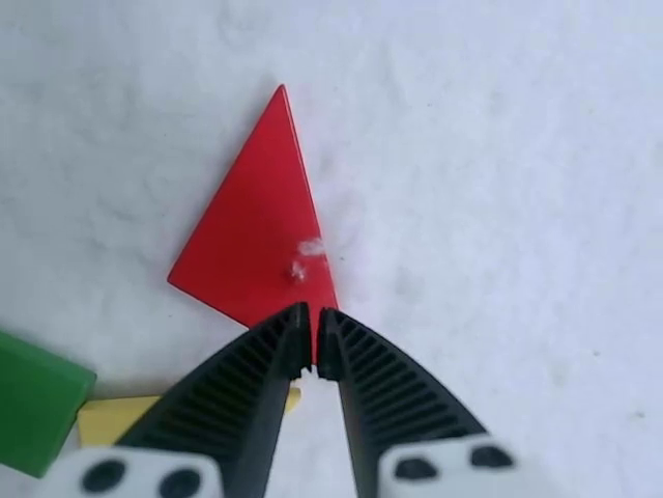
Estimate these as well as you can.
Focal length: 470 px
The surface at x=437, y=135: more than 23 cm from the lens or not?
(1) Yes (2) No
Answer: 2
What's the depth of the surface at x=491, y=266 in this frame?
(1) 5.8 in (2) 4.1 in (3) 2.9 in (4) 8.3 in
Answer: 1
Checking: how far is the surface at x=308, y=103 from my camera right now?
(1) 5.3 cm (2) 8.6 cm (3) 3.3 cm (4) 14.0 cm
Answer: 4
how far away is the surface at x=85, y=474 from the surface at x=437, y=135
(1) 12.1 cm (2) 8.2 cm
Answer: 1
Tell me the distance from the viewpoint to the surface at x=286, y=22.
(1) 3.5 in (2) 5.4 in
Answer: 2
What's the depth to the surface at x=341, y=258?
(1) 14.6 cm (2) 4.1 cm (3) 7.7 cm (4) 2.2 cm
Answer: 1
